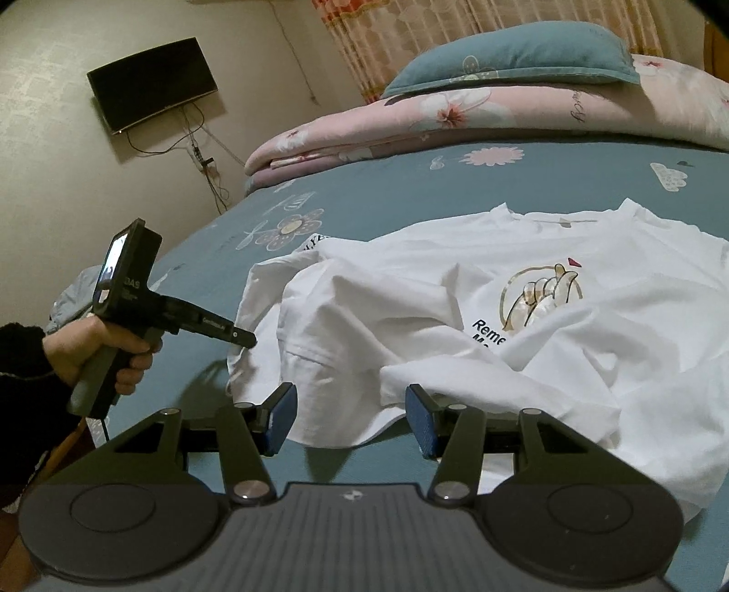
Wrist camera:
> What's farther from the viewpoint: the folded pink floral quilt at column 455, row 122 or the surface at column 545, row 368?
the folded pink floral quilt at column 455, row 122
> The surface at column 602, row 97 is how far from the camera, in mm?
476 millimetres
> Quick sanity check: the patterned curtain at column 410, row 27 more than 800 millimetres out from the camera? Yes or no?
yes
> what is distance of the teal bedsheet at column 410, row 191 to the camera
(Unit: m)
0.625 metres
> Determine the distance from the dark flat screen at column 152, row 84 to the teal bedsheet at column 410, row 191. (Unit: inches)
66.7 inches
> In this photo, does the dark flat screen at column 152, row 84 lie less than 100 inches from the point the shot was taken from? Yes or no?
yes
